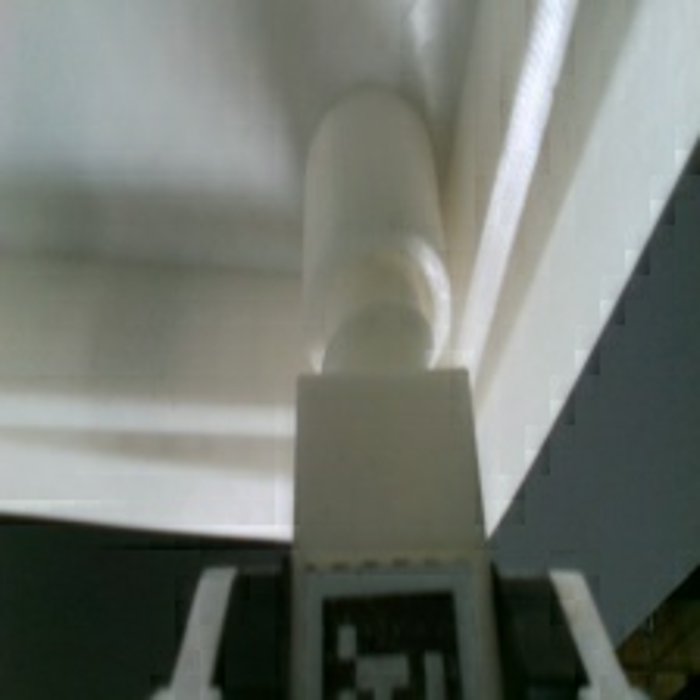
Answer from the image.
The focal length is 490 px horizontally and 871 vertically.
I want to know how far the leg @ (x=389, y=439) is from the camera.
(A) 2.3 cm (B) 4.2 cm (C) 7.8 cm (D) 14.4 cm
C
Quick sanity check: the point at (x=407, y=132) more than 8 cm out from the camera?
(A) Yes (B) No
A
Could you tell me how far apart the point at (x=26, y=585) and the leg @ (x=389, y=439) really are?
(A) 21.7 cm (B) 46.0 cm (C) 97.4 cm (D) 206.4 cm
A
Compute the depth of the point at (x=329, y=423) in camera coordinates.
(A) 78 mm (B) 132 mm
A
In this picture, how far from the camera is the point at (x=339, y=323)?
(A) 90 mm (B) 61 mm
A
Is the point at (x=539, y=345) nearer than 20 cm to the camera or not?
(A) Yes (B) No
A
